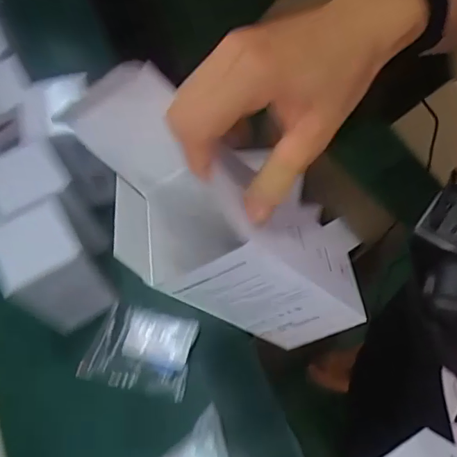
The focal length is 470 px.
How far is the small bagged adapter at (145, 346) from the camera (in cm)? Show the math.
Opposite edges: (80, 361), (186, 387)
True span ≈ 12.9 cm
Apparent span = √((186 − 80)² + (387 − 361)²) = 109 px
Depth = focal length × true span / apparent span = 470 × 12.9 / 109 = 55.6 cm
